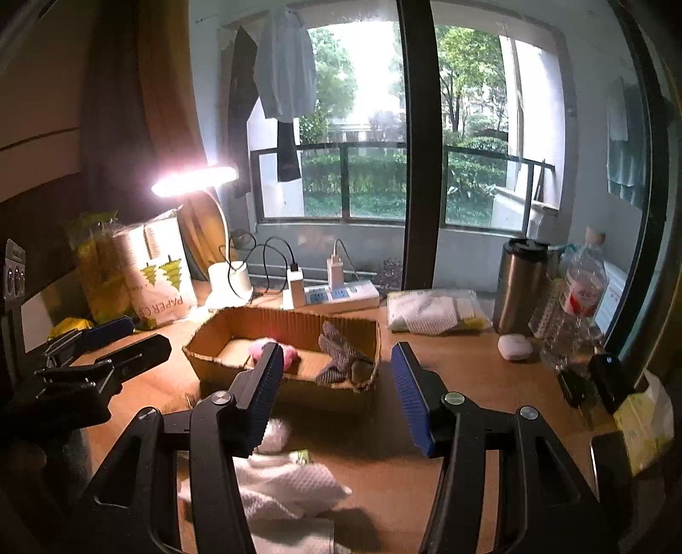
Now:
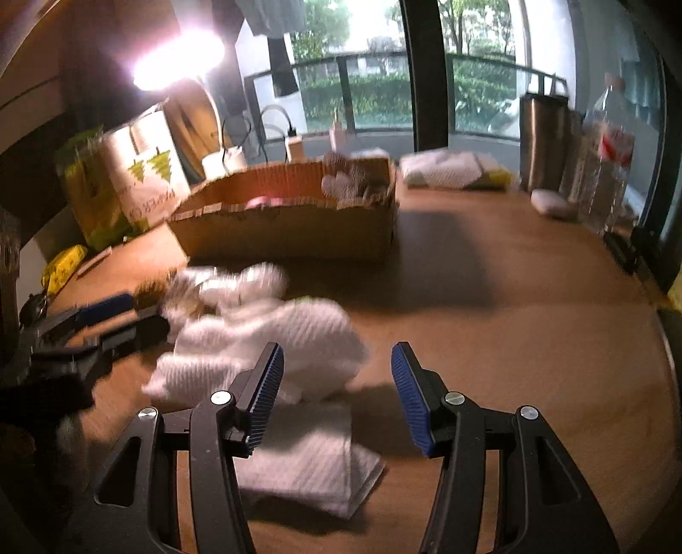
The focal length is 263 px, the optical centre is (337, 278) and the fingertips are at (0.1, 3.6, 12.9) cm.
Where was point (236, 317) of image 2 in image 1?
[257, 463]
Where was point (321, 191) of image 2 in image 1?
[317, 345]
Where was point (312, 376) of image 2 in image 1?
[312, 504]
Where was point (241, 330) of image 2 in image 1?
[261, 473]
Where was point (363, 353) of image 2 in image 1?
[344, 494]
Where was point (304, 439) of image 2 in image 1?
[304, 538]
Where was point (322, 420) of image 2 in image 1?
[315, 527]
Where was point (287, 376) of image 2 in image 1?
[295, 504]
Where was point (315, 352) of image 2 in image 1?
[314, 494]
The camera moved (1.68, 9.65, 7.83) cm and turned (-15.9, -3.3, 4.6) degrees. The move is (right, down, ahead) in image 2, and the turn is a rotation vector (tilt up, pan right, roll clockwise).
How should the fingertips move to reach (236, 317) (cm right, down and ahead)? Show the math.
In image 1: (257, 463)
Lens distortion: too large to triangulate
Depth by eye ≈ 17.0 cm
Right of the camera ≈ -7.0 cm
Down from the camera ≈ 2.7 cm
Offset = (right, down, depth) - fingertips = (-7.0, 2.7, 17.0) - (0.1, 3.6, 12.9) = (-7.1, -0.9, 4.1) cm
Would closing now pinch that exact spot? no
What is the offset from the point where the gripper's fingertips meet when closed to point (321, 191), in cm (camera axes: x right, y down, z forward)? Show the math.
In image 1: (317, 345)
Lens distortion: small
Corrected for the turn = (317, 345) rotated by (15.9, 3.3, -4.6) degrees = (335, 271)
Shift in y = 271 - 191 = 80 px
Pixels from centre = 271 - 278 = -7 px
Depth = (focal length * move down - pixels from centre * move ahead) / shift = (263 * 9.65 - (-7) * 7.83) / 80 = (2537.95 - (-54.81)) / 80 = 2592.76 / 80 = 32.4 cm
Right of the camera ≈ -2.1 cm
Down from the camera ≈ -11.1 cm
Offset = (right, down, depth) - fingertips = (-2.1, -11.1, 32.4) - (0.1, 3.6, 12.9) = (-2.2, -14.7, 19.5) cm
Would closing now pinch that exact spot? no
